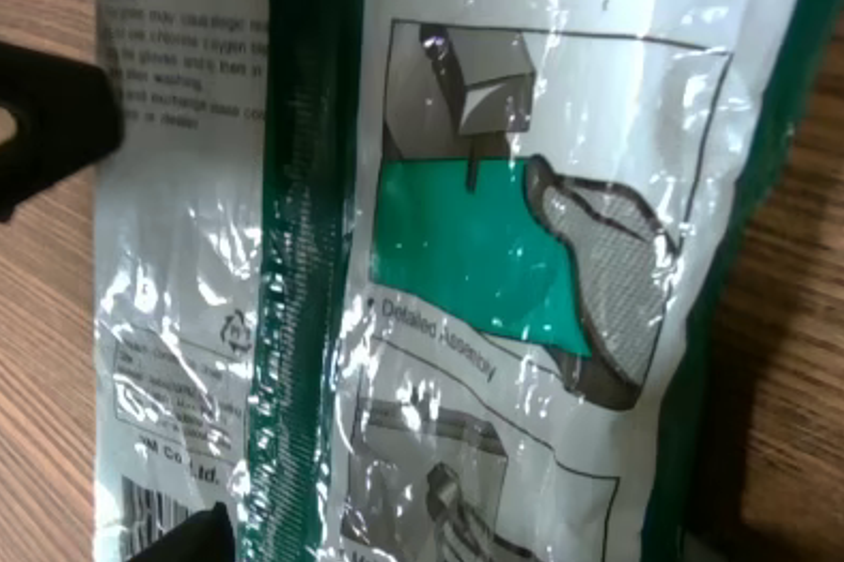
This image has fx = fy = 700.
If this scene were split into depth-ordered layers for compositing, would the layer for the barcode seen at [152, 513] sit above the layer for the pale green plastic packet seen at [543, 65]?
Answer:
no
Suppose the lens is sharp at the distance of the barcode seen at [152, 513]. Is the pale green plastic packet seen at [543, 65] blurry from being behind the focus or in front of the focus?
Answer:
in front of the focus
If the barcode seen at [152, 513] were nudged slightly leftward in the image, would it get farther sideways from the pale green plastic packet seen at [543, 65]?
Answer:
yes
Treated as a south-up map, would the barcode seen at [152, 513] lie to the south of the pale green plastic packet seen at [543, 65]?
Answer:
no
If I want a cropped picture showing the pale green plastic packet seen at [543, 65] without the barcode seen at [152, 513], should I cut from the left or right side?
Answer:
left
